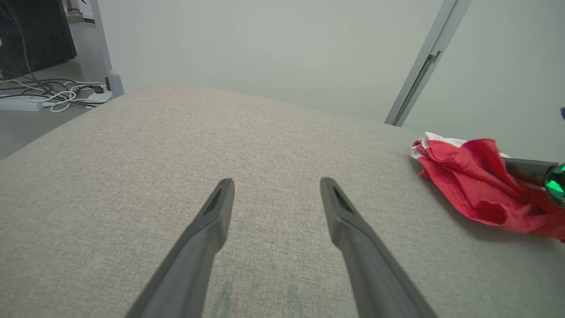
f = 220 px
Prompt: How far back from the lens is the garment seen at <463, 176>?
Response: About 243 mm.

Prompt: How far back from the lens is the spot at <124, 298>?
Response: About 134 mm.

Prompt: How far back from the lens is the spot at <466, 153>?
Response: About 252 mm.

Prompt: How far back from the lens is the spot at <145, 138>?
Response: About 265 mm.

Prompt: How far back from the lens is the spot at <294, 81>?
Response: About 693 mm.

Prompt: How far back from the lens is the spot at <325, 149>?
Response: About 301 mm.

